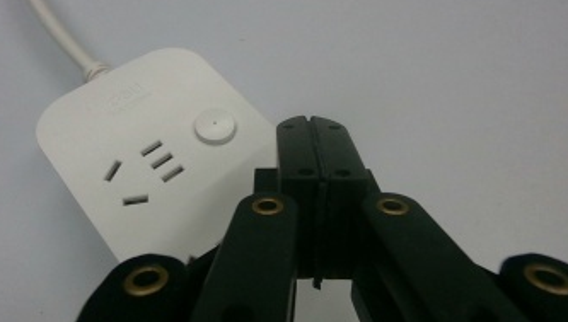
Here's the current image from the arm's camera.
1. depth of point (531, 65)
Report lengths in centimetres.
21.2 centimetres
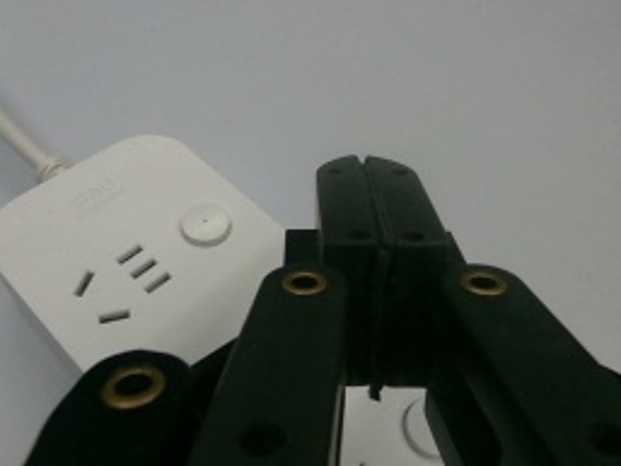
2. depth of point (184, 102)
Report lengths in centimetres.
23.9 centimetres
